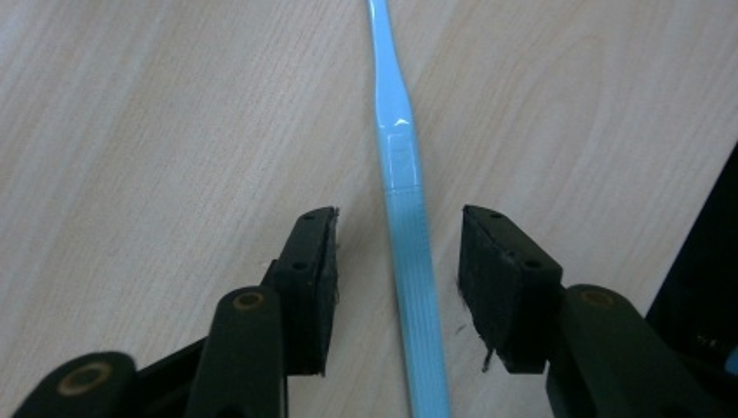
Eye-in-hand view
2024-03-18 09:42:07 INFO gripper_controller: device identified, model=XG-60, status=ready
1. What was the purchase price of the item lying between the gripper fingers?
The photo cannot show its price.
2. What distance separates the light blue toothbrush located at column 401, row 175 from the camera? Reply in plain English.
That's 0.120 m.
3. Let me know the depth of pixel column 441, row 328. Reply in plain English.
Around 0.128 m.
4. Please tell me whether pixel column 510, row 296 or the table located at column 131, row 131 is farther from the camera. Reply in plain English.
The table located at column 131, row 131, I'd say.
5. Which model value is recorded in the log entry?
The recorded model value is XG-60.
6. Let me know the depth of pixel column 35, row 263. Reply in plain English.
I'd say 0.120 m.
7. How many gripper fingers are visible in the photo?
Two gripper fingers are visible.
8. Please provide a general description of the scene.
A light blue object resembling a toothbrush handle lies on a pale surface with a wood-grain pattern. The black fingers of a gripper are positioned on either side of it. A dark object is partly visible at the right edge.
